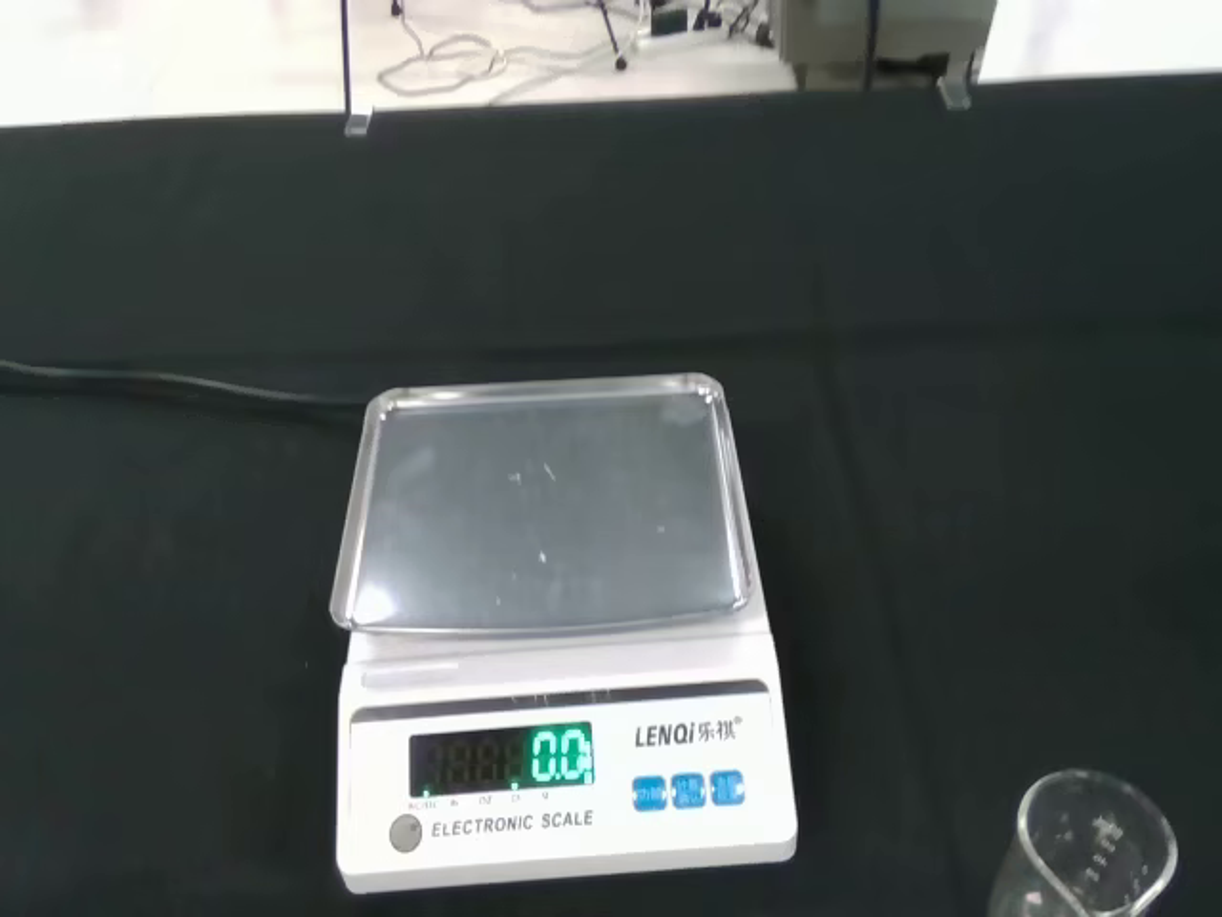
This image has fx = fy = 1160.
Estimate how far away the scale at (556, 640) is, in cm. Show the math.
True size ≈ 18.3 cm
Edges: (349, 643), (766, 612)
Size in pixels = √((766 − 349)² + (643 − 612)²) = 418 px
Distance from the camera = focal length × true size / size in pixels = 1160 × 18.3 / 418 = 50.8 cm
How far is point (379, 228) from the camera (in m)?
0.85
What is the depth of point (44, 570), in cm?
62.1
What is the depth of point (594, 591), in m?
0.51
